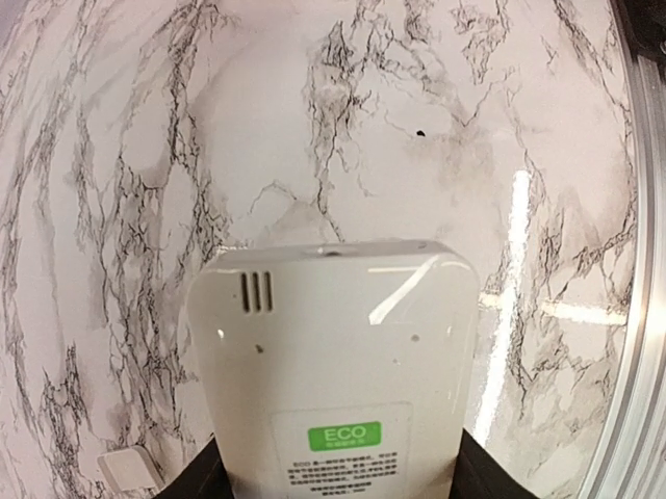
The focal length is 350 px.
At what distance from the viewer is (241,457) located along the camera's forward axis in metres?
0.06

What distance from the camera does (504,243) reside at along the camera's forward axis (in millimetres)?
181

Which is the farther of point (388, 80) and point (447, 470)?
point (388, 80)

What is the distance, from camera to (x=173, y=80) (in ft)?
0.71

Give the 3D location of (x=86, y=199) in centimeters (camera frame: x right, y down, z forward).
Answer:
(-19.3, -4.4, 21.9)

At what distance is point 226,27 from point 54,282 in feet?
0.79

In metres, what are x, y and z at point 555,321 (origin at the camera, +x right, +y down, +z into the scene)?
(0.124, 0.037, 0.175)

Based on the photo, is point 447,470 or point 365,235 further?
point 365,235

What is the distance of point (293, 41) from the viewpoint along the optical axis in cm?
20.5

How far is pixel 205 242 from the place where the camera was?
20.3 cm

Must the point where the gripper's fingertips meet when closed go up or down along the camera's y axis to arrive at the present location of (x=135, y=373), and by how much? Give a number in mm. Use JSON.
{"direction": "down", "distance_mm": 27}

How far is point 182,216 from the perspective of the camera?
20.6 cm

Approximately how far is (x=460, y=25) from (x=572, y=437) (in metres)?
0.28

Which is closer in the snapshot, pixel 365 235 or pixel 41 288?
pixel 365 235

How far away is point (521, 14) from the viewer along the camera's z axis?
0.19 metres

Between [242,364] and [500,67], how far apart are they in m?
0.23

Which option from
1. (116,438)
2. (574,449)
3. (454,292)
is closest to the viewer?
(454,292)

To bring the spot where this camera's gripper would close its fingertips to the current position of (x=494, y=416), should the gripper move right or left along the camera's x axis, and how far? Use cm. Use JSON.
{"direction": "right", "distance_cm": 8.9}

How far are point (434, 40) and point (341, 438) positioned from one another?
0.748 feet

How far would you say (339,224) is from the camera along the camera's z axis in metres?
0.19

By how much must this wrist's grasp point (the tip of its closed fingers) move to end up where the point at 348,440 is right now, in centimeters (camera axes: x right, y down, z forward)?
(0.1, -1.6, -2.9)

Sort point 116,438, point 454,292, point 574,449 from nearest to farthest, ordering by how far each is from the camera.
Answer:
1. point 454,292
2. point 574,449
3. point 116,438

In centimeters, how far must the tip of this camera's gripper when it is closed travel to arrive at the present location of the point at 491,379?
12.1

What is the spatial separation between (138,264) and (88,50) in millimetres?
226

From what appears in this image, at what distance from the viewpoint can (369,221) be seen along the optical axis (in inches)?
7.53

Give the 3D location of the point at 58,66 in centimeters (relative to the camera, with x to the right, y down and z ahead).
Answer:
(-28.3, -19.3, 23.9)

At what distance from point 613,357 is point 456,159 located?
0.16 m
